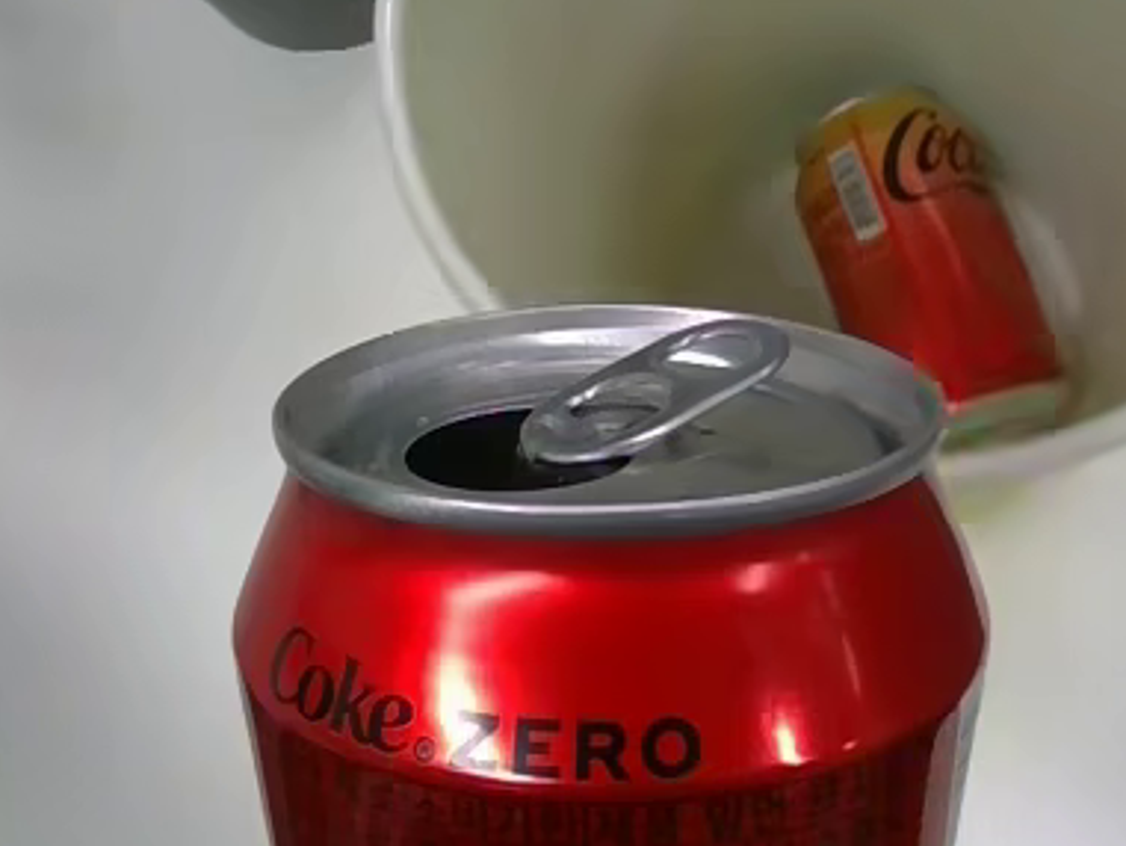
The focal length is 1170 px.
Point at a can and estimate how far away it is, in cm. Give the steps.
Location: (908, 223)
Edges: (862, 99), (983, 429)
Size in pixels = √((983 - 862)² + (429 - 99)²) = 351 px
Real size ≈ 12.0 cm
Depth = focal length × real size / size in pixels = 1170 × 12.0 / 351 = 40.0 cm
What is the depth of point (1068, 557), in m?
0.41
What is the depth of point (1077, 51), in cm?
34.1
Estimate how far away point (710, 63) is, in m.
0.37
